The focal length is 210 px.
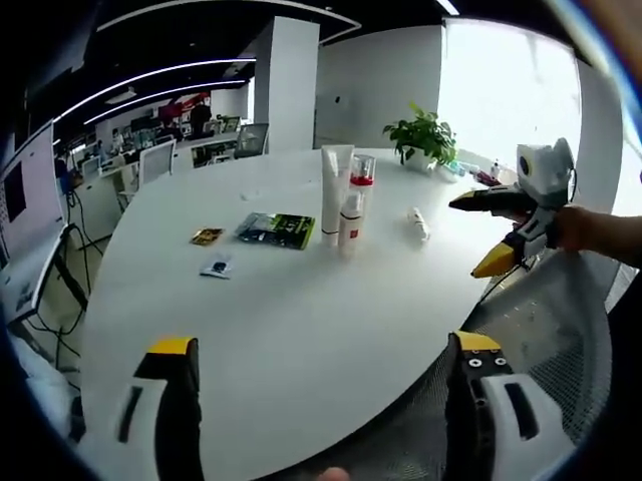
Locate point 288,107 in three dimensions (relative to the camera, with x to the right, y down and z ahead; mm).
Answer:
(-508, -1848, 2492)

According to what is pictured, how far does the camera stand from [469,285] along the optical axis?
32.0 cm

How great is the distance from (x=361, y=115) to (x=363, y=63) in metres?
0.911

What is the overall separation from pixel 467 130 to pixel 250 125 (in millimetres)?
2443

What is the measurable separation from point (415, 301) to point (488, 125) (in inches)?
96.75

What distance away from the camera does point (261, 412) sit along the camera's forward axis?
15.5cm

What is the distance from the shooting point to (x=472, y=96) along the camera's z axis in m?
1.506

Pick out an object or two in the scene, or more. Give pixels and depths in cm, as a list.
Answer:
- red label (353, 233): 34.4 cm
- small white tube (418, 223): 44.8 cm
- tall white tube (334, 188): 33.4 cm
- green-black packet (278, 228): 43.7 cm
- white round table (301, 311): 27.4 cm
- potted plant (423, 135): 86.0 cm

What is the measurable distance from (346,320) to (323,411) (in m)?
0.126

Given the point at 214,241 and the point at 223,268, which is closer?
the point at 223,268

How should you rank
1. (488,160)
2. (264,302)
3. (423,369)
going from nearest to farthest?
1. (423,369)
2. (264,302)
3. (488,160)

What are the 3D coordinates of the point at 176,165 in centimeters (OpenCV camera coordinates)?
(-158.7, -79.9, 174.2)

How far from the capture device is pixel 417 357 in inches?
8.47

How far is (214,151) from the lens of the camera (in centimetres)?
218.8

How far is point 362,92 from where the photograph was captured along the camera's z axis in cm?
258.5

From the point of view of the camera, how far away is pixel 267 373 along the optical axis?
196mm

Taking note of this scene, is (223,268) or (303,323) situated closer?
(303,323)

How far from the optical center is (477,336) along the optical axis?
85 mm
